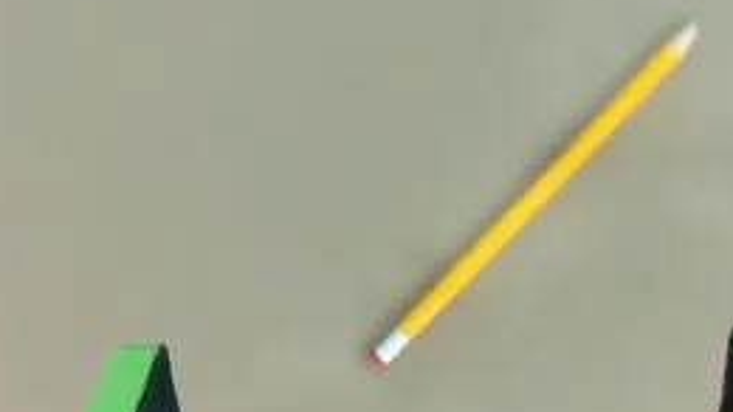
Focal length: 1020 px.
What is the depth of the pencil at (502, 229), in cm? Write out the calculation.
Real size ~ 18.2 cm
Endpoints: (375, 363), (695, 29)
Size in pixels = sqrt((695 - 375)**2 + (363 - 29)**2) = 463 px
Depth = focal length * real size / size in pixels = 1020 * 18.2 / 463 = 40.1 cm
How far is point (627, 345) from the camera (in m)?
0.401
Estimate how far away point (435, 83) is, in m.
0.394
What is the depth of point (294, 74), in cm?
39.3
